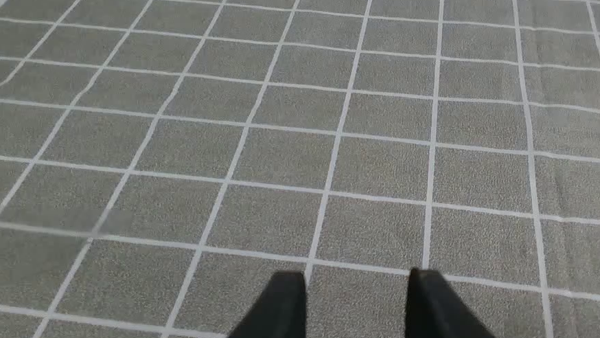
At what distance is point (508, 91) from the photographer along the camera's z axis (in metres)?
0.34

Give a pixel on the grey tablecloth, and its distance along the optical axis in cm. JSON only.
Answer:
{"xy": [438, 102], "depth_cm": 33.8}

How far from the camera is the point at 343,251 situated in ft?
0.88

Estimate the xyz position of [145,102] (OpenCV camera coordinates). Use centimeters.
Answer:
(-8.5, -3.7, 34.6)

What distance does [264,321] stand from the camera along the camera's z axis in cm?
9.4

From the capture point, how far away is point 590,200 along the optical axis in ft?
0.93

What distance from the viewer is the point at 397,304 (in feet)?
0.82

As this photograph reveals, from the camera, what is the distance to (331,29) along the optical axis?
392 mm

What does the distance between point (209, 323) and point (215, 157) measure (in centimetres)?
9.4

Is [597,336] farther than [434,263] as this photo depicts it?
No

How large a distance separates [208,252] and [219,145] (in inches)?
2.67

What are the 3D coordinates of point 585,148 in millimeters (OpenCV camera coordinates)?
(144, -10, 307)

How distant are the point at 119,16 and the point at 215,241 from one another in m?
0.20

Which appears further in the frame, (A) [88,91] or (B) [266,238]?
(A) [88,91]

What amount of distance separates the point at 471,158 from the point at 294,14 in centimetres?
16.6

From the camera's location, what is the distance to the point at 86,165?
312 millimetres

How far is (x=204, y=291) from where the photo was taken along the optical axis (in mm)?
258

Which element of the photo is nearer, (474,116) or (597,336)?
(597,336)
